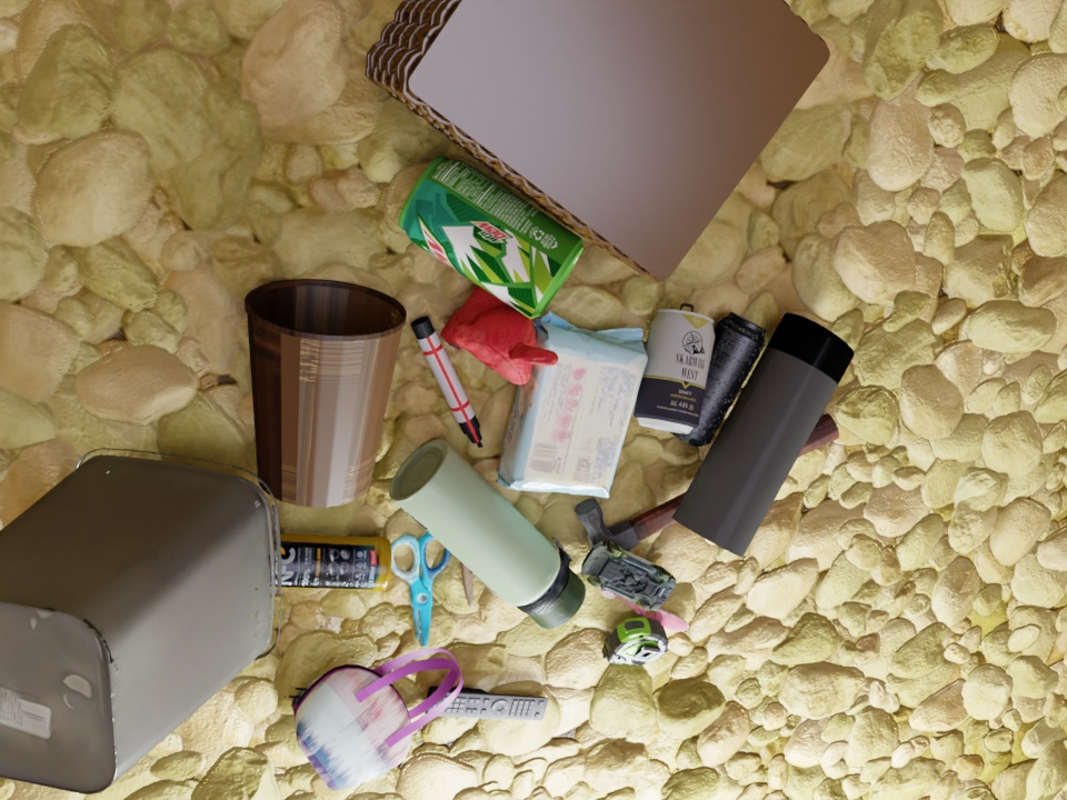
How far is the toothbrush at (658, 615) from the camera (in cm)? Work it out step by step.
Opposite edges: (606, 590), (683, 632)
Actual span across the line of sight ≈ 9.8 cm
Span in pixels = √((683 − 606)² + (632 − 590)²) = 88 px
Focal length ≈ 1020 px
Distance from the camera = focal length × actual span ÷ span in pixels = 1020 × 9.8 ÷ 88 = 113.6 cm
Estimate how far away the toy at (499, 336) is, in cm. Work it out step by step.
Opposite edges: (459, 307), (553, 364)
Actual span across the line of sight ≈ 9.9 cm
Span in pixels = √((553 − 459)² + (364 − 307)²) = 110 px
Distance from the camera = focal length × actual span ÷ span in pixels = 1020 × 9.9 ÷ 110 = 91.8 cm
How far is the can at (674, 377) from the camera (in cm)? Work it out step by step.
Opposite edges: (687, 304), (664, 431)
Actual span across the line of sight ≈ 12.7 cm
Span in pixels = √((687 − 664)² + (431 − 304)²) = 129 px
Distance from the camera = focal length × actual span ÷ span in pixels = 1020 × 12.7 ÷ 129 = 100.4 cm
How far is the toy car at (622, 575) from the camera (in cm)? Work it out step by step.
Opposite edges: (586, 556), (669, 598)
Actual span across the line of sight ≈ 9.7 cm
Span in pixels = √((669 − 586)² + (598 − 556)²) = 93 px
Distance from the camera = focal length × actual span ÷ span in pixels = 1020 × 9.7 ÷ 93 = 106.4 cm
